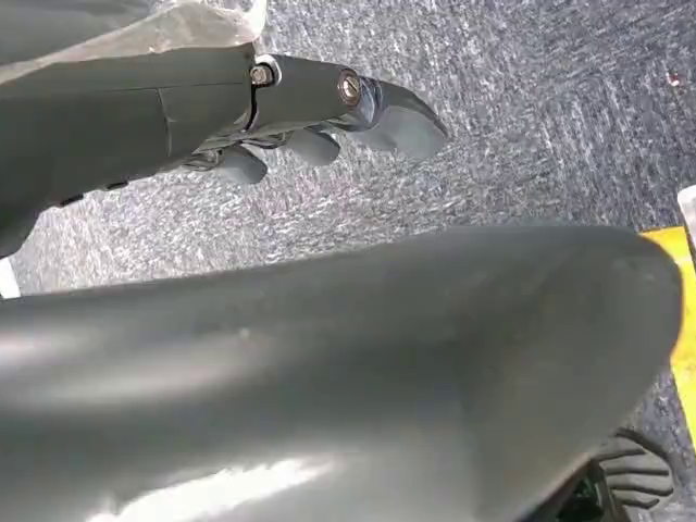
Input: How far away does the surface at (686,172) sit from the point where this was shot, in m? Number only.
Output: 0.498
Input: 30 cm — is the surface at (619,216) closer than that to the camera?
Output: no
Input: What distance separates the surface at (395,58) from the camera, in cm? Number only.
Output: 62.7
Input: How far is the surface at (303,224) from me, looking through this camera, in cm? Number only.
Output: 76.8
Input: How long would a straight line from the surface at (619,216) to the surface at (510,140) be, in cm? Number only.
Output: 14.7
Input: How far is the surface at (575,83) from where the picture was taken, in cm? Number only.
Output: 53.0
